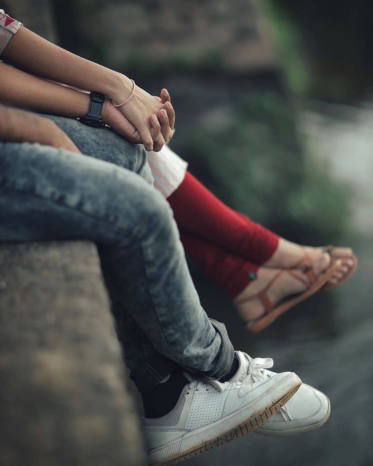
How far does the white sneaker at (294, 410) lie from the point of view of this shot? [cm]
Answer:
About 134.1 cm.
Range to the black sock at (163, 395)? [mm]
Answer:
About 1267 mm.
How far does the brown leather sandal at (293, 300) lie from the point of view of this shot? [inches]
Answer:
About 67.2 in.
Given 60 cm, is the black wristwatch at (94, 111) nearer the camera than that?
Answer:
No.
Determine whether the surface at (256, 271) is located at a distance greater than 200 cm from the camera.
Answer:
No.
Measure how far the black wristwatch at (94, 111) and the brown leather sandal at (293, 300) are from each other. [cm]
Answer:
About 69.6 cm.
